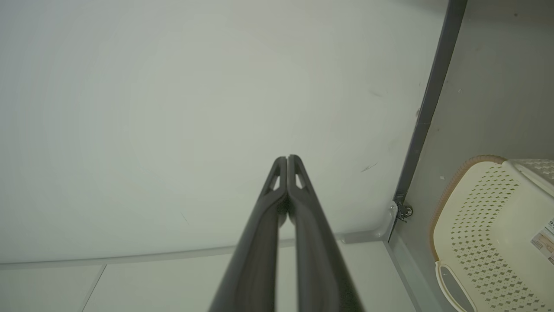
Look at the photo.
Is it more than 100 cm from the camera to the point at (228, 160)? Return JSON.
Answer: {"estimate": false}
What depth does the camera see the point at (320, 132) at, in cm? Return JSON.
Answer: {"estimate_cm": 59.5}
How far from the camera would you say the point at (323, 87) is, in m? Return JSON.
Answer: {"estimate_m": 0.519}
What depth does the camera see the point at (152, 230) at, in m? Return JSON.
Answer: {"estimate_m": 0.757}
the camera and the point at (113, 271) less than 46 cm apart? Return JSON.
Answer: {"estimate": false}
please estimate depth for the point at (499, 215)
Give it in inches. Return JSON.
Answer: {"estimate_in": 16.3}
